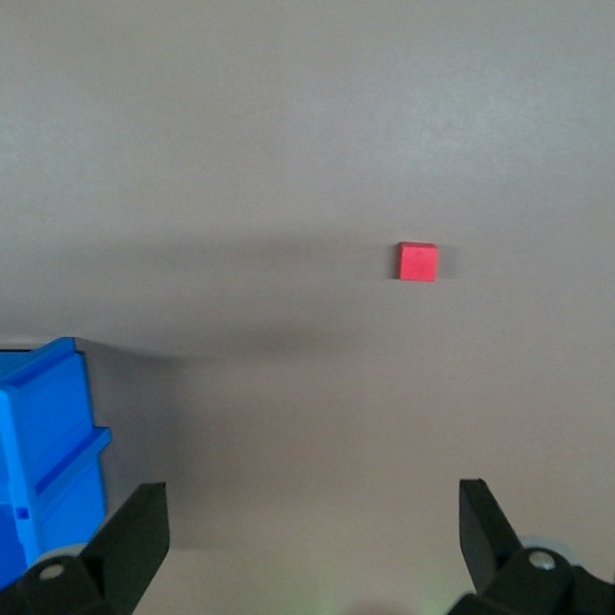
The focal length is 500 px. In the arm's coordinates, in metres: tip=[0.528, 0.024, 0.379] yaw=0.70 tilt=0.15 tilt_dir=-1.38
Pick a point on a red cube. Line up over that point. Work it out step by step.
Red cube: pixel (418, 256)
Where the gripper would land: (358, 277)
Gap right in the image ≈ 0.062 m
Gap up in the image ≈ 0.027 m
Image right, in the arm's axes = (cos(yaw), sin(yaw)) = (cos(0.70), sin(0.70)) = (0.765, 0.644)
Image up, in the arm's axes = (-sin(yaw), cos(yaw)) = (-0.644, 0.765)
Move = gap right * image right + gap up * image up = 0.062 * (0.765, 0.644) + 0.027 * (-0.644, 0.765) = (0.030, 0.061) m
Target = tip + move = (0.528, 0.024) + (0.030, 0.061) = (0.558, 0.085) m
Length of the move = sqrt(0.030^2 + 0.061^2) = 0.068 m
Lined up already (within 0.02 m)? 0.068 >= 0.02, so no
